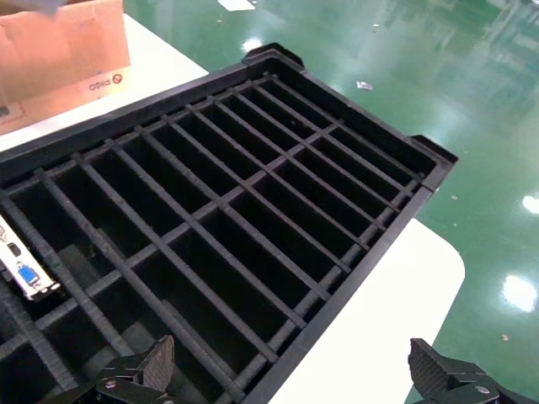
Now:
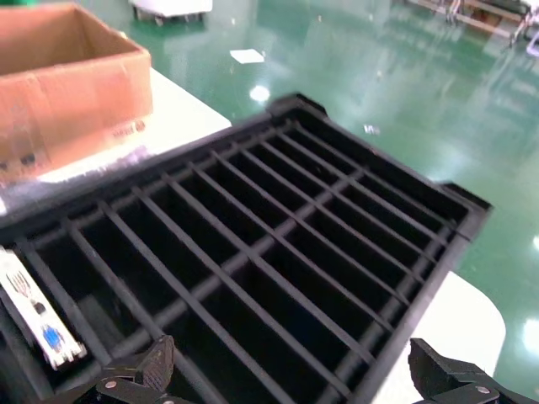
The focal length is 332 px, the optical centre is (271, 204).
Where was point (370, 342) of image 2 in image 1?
[329, 282]
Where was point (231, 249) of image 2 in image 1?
[202, 199]
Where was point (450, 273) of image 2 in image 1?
[412, 221]
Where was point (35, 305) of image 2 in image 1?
[11, 246]
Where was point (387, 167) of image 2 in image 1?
[362, 120]
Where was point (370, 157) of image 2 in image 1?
[345, 111]
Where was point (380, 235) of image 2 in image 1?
[349, 187]
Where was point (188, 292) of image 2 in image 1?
[159, 238]
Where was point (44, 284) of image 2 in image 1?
[20, 230]
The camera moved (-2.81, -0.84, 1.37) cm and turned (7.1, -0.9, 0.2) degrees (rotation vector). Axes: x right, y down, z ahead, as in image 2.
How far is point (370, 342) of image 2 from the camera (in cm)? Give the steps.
Match in image 1: (329, 282)
Lens distortion: small
Corrected for the turn = (329, 282) rotated by (-7.1, 0.9, -0.2) degrees = (337, 327)
Parallax in x = 337 - 370 = -33 px
Pixels from centre = 337 - 271 = 66 px
Depth = (focal length * move right - pixels from centre * move ahead) / parallax = (332 * (-2.81) - 66 * 1.37) / (-33) = (-932.92 - 90.42) / (-33) = -1023.34 / (-33) = 31.0 cm
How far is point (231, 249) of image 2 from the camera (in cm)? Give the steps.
Match in image 1: (202, 199)
Lens distortion: small
Corrected for the turn = (202, 199) rotated by (-7.1, 0.9, -0.2) degrees = (207, 240)
Parallax in x = 207 - 231 = -24 px
Pixels from centre = 207 - 271 = -64 px
Depth = (focal length * move right - pixels from centre * move ahead) / parallax = (332 * (-2.81) - (-64) * 1.37) / (-24) = (-932.92 - (-87.68)) / (-24) = -845.24 / (-24) = 35.2 cm
